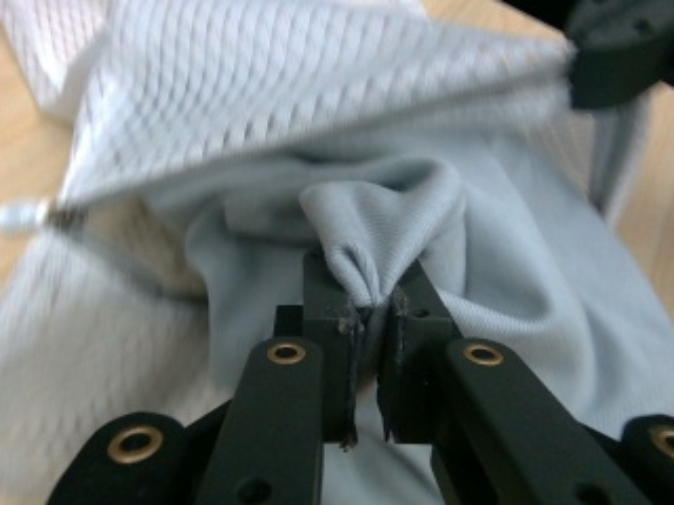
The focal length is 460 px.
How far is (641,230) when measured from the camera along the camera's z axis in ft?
0.868

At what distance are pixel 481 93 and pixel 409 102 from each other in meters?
0.027

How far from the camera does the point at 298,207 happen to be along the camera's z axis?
0.123 m

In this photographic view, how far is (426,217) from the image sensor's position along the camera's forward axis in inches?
3.79

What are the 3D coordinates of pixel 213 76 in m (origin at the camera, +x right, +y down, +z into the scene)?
(-0.038, -0.055, 0.140)

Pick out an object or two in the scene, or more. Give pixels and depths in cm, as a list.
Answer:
- garment (523,261): 10.9 cm

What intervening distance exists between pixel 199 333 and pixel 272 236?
67 millimetres

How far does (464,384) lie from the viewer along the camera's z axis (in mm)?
64

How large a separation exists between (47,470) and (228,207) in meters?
0.105

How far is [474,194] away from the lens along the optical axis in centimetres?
11.2

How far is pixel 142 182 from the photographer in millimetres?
128

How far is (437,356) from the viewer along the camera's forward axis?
0.074 m

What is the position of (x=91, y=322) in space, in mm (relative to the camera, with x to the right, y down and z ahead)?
(-92, 26, 167)

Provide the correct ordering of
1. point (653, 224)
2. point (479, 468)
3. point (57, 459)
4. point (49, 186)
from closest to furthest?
point (479, 468), point (57, 459), point (49, 186), point (653, 224)

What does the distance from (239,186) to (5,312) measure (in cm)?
9.9

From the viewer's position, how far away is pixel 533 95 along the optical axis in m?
0.111

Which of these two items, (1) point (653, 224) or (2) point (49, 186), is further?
(1) point (653, 224)

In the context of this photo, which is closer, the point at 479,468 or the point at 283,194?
the point at 479,468
